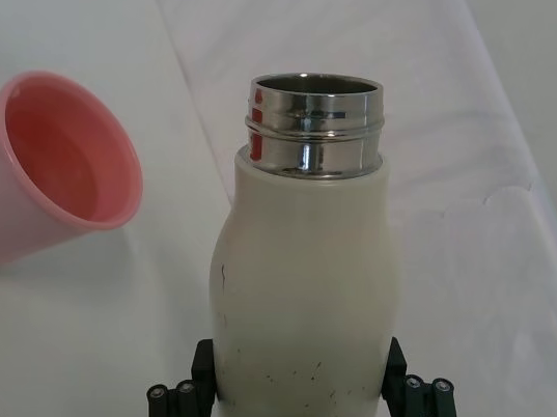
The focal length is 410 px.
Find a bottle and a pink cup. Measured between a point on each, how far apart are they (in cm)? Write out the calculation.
Bottle: at (304, 296), depth ≈ 11.8 cm
Pink cup: at (44, 171), depth ≈ 19.6 cm
Difference in the image plane ≈ 13.0 cm
Depth difference = 19.6 - 11.8 = 7.8 cm
Distance = √(difference in the image plane² + depth difference²) = √(13.0² + 7.8²) = 15.2 cm
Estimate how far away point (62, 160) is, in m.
0.193
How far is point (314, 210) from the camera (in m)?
0.111
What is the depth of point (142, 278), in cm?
29.1
